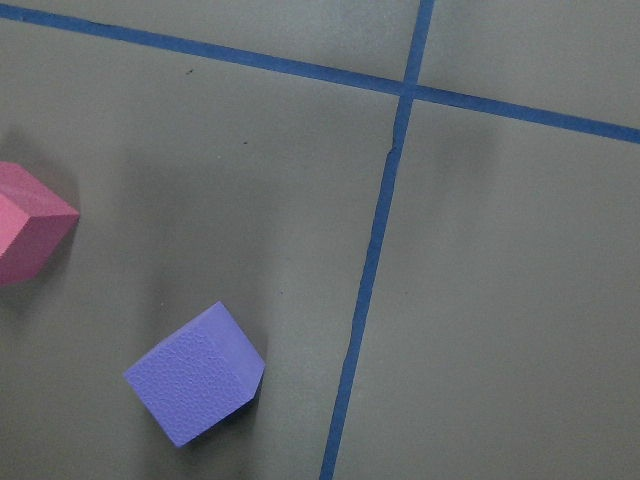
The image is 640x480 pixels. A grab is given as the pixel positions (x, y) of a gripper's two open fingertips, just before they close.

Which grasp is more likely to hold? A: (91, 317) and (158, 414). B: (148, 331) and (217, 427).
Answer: B

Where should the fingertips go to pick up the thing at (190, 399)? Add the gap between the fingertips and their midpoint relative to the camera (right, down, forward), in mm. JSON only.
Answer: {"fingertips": [[137, 344], [256, 400]], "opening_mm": 90, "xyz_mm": [-85, 92, 317]}

